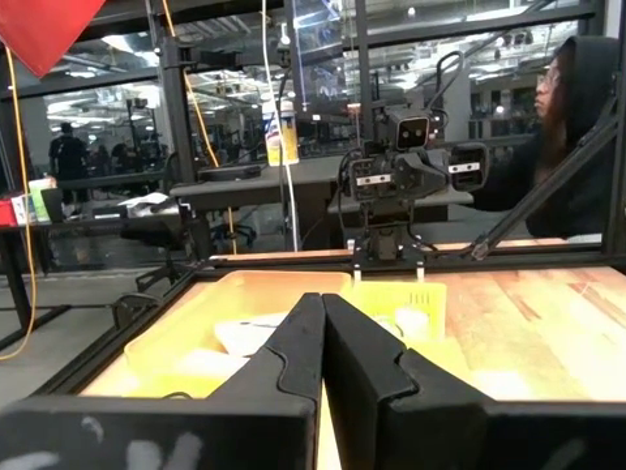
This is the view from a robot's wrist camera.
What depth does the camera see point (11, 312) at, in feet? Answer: 10.1 feet.
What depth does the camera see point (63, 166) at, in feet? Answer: 11.8 feet.
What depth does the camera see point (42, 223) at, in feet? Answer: 7.0 feet.
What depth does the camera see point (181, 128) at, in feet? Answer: 3.8 feet.
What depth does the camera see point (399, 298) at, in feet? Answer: 1.8 feet.
